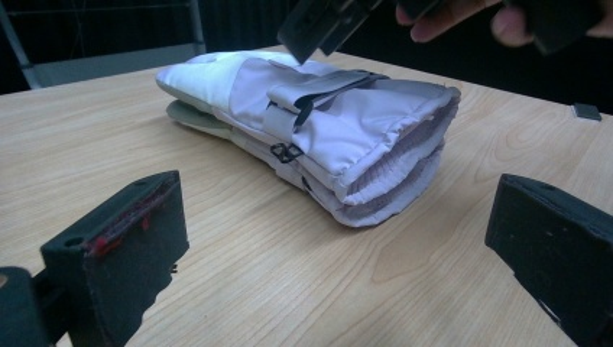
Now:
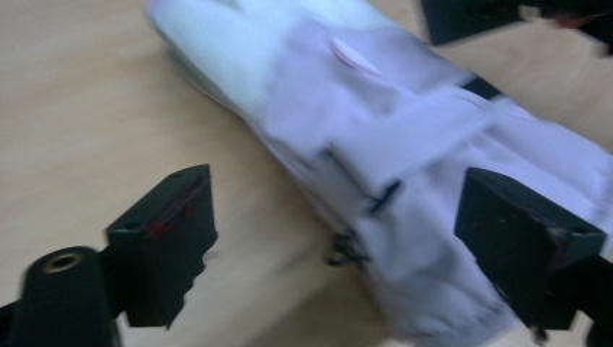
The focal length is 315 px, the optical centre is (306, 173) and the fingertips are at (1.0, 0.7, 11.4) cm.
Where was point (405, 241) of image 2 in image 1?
[318, 130]
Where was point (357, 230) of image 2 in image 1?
[293, 140]
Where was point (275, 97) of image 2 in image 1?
[238, 92]
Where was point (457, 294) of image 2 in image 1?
[351, 145]
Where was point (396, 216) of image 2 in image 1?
[312, 118]
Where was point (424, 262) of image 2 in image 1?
[330, 135]
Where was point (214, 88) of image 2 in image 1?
[199, 102]
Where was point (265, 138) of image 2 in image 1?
[232, 117]
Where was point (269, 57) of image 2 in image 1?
[233, 73]
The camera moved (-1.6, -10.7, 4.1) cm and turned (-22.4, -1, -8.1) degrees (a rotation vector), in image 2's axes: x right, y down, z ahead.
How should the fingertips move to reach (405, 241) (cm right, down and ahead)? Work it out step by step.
Same point in image 1: (318, 130)
Lens distortion: small
With the camera's turn undone = (318, 130) rotated by (22.4, 1, 8.1) degrees = (342, -7)
Parallax in y = -7 - 241 = -248 px
Pixels from centre = -7 - 173 = -180 px
Depth = (focal length * move down - pixels from centre * move ahead) / parallax = (315 * (-10.7) - (-180) * 4.1) / (-248) = (-3370.5 - (-738)) / (-248) = -2632.5 / (-248) = 10.6 cm
Right of the camera = (x - centre x) * depth / focal length = (405 - 306) * 10.6 / 315 = 3.3 cm
Down from the camera = (y - centre y) * depth / focal length = (241 - 173) * 10.6 / 315 = 2.3 cm
Offset = (right, down, depth) - fingertips = (3.3, 2.3, 10.6) - (1.0, 0.7, 11.4) = (2.3, 1.6, -0.8) cm
Between the fingers? maybe
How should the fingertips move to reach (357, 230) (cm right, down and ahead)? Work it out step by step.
Same point in image 1: (293, 140)
Lens distortion: small
With the camera's turn undone = (293, 140) rotated by (22.4, 1, 8.1) degrees = (312, 2)
Parallax in y = 2 - 230 = -228 px
Pixels from centre = 2 - 173 = -171 px
Depth = (focal length * move down - pixels from centre * move ahead) / parallax = (315 * (-10.7) - (-171) * 4.1) / (-228) = (-3370.5 - (-701.1)) / (-228) = -2669.4 / (-228) = 11.7 cm
Right of the camera = (x - centre x) * depth / focal length = (357 - 306) * 11.7 / 315 = 1.9 cm
Down from the camera = (y - centre y) * depth / focal length = (230 - 173) * 11.7 / 315 = 2.1 cm
Offset = (right, down, depth) - fingertips = (1.9, 2.1, 11.7) - (1.0, 0.7, 11.4) = (0.9, 1.4, 0.3) cm
Between the fingers? maybe
